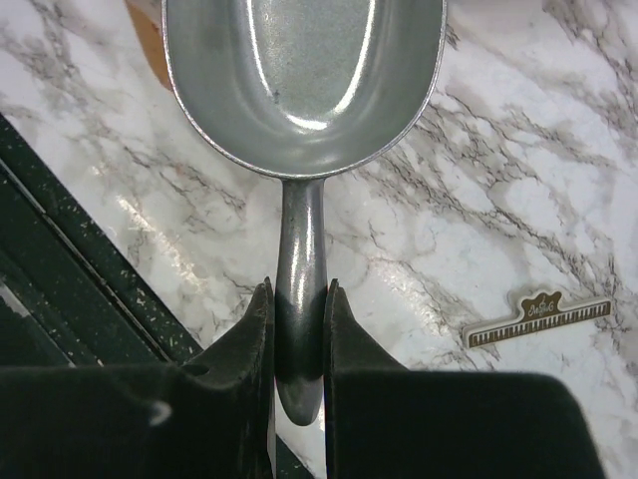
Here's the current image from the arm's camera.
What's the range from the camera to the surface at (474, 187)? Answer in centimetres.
About 38.3 cm.
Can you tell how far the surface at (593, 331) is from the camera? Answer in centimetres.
About 38.5 cm.
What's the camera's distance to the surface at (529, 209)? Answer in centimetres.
About 38.5 cm.
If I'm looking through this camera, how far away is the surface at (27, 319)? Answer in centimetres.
About 35.5 cm.
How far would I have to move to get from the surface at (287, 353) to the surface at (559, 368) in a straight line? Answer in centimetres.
About 36.5 cm.
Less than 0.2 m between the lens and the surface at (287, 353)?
Yep.
